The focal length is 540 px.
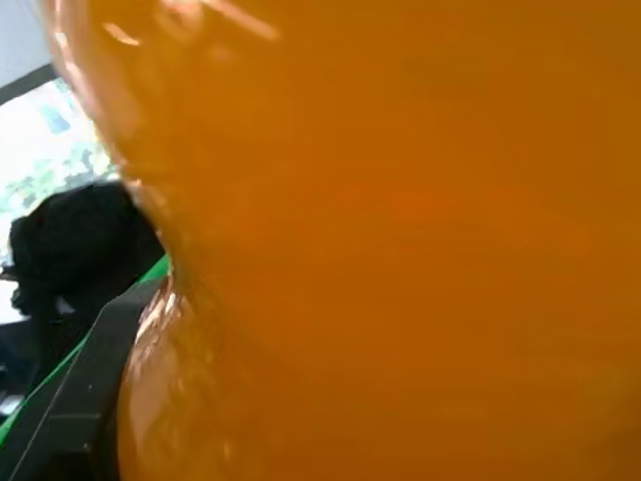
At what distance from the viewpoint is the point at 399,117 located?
57mm

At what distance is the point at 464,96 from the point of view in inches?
2.20

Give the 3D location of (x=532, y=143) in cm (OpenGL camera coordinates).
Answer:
(2.1, 1.0, -5.4)

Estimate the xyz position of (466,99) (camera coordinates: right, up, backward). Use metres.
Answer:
(0.015, 0.015, -0.056)

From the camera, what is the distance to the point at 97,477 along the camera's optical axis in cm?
5.9

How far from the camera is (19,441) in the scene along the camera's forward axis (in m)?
0.061

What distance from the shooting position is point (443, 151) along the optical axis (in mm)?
57

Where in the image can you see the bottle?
(422, 254)

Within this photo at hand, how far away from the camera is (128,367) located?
2.59 inches

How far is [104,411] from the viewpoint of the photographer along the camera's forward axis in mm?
61

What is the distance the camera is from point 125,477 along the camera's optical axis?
60 mm
